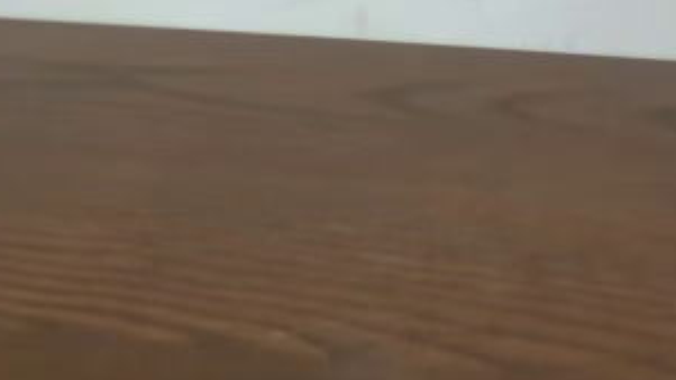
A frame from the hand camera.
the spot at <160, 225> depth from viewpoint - 0.399 meters.
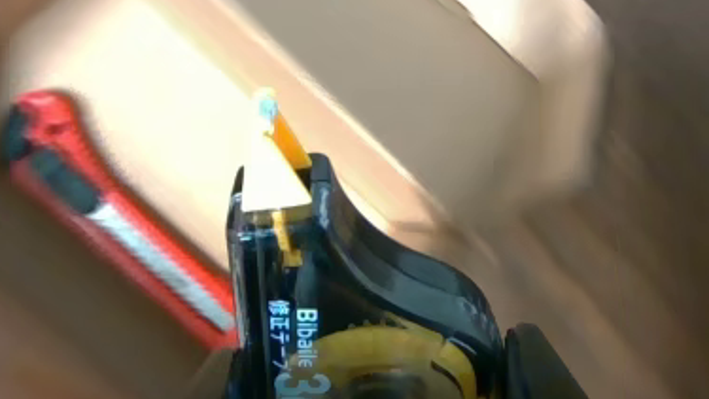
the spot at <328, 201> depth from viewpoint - 0.075 meters.
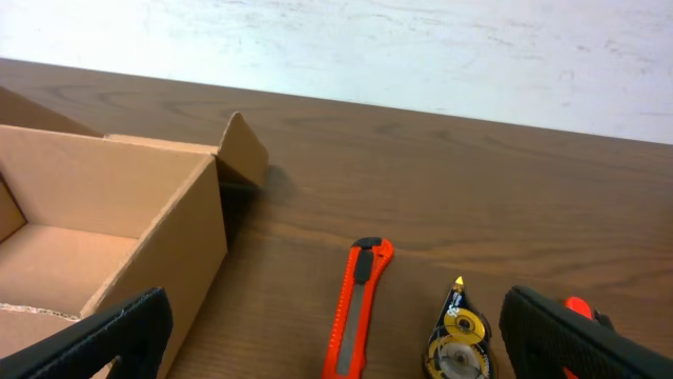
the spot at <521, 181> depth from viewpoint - 0.429 meters.
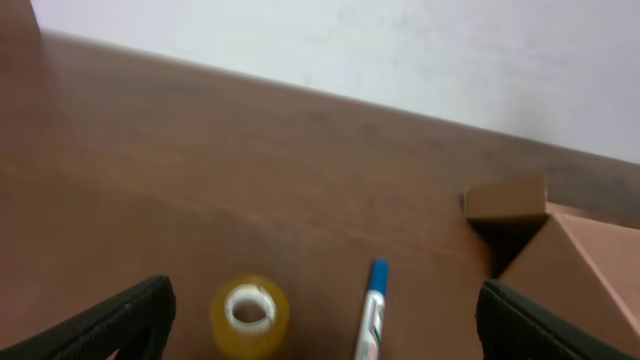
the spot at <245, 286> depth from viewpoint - 0.242 meters.
